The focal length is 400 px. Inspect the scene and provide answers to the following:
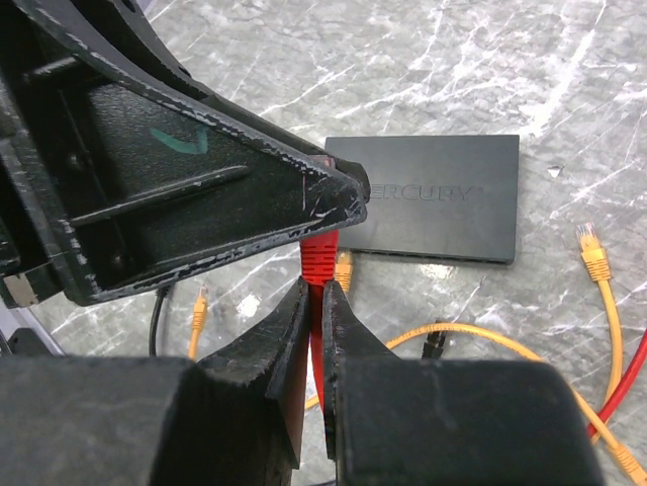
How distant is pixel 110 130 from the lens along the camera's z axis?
0.12m

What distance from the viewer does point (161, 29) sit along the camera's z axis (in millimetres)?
482

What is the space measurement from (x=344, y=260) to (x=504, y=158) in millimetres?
149

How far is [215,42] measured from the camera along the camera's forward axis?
1.482 feet

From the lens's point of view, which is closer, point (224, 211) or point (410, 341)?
point (224, 211)

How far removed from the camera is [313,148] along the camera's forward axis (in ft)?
0.45

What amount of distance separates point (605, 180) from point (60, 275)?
13.82 inches

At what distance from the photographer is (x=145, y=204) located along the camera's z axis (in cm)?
11.5

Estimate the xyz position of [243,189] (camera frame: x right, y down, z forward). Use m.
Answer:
(-0.026, -0.015, 0.119)

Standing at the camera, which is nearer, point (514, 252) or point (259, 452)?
point (259, 452)

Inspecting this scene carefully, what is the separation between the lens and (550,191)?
31.4cm

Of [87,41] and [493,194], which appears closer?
[87,41]

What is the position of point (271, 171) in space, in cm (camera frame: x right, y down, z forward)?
(-1.8, -2.0, 11.8)

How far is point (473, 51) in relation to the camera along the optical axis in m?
0.36

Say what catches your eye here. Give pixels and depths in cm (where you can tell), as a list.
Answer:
- red cable (320, 258)
- orange plug (593, 254): 28.6 cm
- black plug (434, 345): 30.5 cm

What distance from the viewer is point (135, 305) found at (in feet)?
1.34

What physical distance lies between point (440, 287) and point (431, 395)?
0.996 ft

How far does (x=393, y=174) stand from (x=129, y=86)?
0.811 ft
